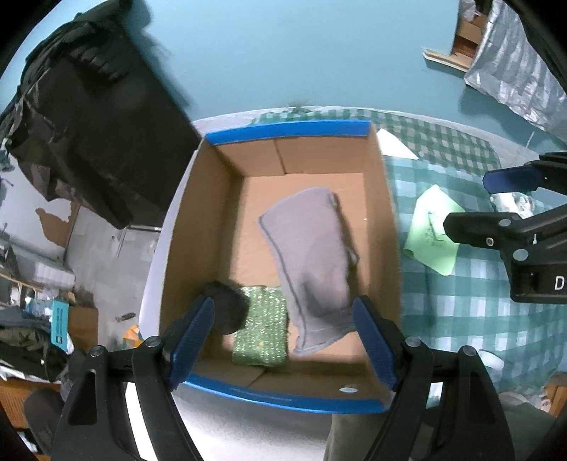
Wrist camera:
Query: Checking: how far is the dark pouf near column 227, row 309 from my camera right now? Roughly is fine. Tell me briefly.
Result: The dark pouf near column 227, row 309 sits about 25 cm away.
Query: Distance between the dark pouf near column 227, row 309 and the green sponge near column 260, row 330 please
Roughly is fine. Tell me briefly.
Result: The distance is about 5 cm.
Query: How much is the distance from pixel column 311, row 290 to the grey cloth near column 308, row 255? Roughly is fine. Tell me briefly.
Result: About 4 cm.
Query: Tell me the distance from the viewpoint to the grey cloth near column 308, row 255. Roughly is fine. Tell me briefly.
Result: I'd say 24 cm.
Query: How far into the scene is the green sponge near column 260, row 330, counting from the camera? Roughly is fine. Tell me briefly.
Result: Maybe 26 cm.
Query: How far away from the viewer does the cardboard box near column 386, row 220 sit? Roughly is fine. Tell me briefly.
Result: 20 cm, roughly.
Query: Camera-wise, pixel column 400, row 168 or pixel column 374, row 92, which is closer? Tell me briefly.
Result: Pixel column 400, row 168 sits closer.
